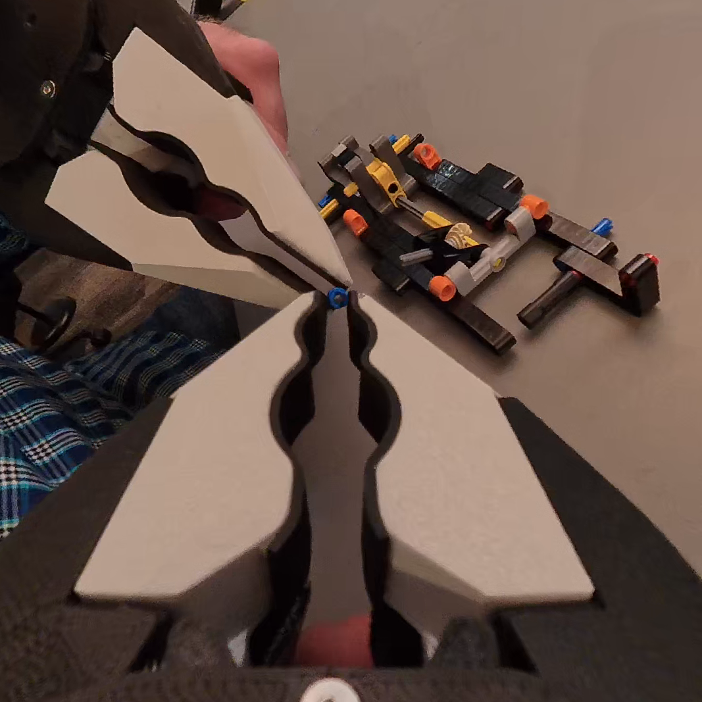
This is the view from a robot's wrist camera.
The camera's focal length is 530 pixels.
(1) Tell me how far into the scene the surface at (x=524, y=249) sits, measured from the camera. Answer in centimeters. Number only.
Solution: 21.9
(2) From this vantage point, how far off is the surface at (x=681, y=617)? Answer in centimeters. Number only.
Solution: 6.3
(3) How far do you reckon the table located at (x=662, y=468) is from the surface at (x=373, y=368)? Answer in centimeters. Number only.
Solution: 10.6
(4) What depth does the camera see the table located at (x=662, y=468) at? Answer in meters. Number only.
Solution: 0.157
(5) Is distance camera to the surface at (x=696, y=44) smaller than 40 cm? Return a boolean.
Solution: true
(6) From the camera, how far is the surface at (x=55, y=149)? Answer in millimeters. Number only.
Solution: 170
